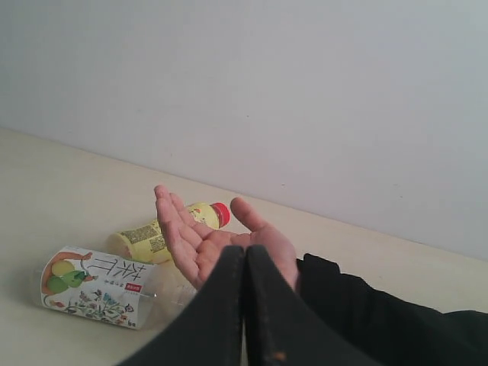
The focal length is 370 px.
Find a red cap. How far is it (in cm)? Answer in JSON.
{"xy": [223, 213], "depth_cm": 59.5}
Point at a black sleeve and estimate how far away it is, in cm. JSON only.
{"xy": [399, 332], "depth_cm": 30.3}
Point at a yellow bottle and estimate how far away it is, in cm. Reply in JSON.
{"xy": [142, 244], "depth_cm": 47.8}
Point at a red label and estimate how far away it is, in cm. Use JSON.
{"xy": [130, 286], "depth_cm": 40.2}
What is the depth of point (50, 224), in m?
0.578
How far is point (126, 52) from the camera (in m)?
0.726
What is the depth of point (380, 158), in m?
0.659
